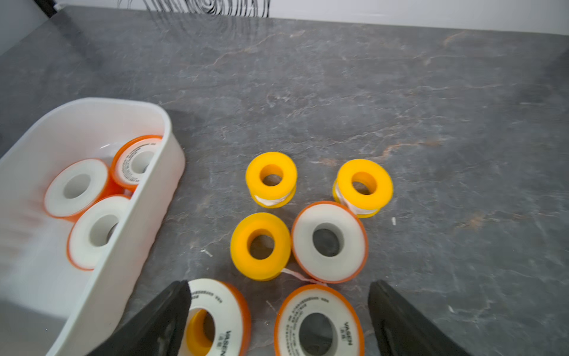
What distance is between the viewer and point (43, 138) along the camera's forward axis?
225mm

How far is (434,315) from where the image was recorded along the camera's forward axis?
0.587ft

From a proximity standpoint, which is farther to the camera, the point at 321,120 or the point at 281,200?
the point at 321,120

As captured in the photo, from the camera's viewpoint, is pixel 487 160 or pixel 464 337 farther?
pixel 487 160

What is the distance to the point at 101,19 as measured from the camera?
46.6 cm

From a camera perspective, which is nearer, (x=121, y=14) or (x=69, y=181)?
(x=69, y=181)

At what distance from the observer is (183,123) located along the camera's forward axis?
30.0 cm

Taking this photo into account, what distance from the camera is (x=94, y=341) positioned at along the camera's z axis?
157mm

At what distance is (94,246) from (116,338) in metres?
0.18

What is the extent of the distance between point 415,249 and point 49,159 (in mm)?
419

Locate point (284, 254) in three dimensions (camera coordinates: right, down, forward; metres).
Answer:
(0.005, 0.067, 0.187)

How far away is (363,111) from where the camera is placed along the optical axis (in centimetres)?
29.3

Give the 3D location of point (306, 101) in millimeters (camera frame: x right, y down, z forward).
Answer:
(43, -109, 309)

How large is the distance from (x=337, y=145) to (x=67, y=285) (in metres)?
0.33

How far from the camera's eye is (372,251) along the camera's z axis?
20.7 cm

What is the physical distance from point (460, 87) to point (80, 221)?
524 millimetres

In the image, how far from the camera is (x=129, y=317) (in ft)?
0.62

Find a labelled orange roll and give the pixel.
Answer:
(319,324)
